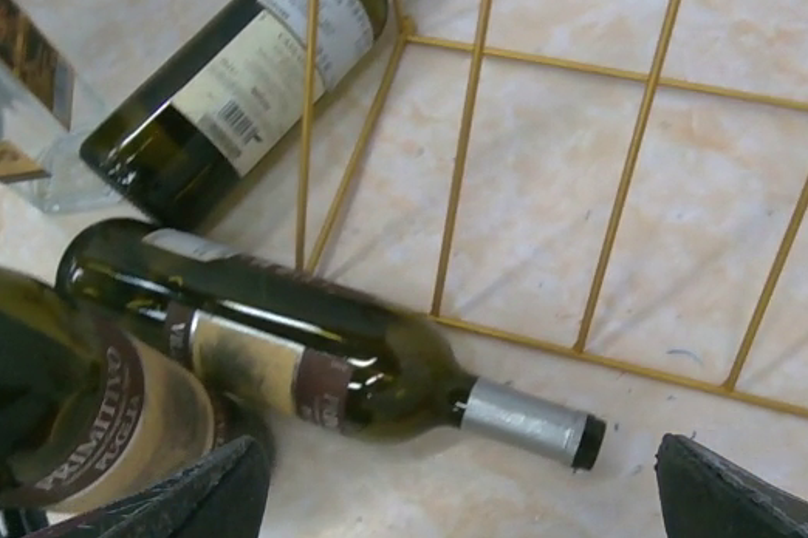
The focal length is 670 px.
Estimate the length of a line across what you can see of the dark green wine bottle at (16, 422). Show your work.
True size ≈ 7.2 cm
Edges: (7, 505), (32, 279)
Size in pixels = √((32 − 7)² + (505 − 279)²) = 227 px
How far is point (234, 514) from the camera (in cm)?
12.6
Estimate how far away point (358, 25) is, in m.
0.409
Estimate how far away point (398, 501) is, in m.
0.368
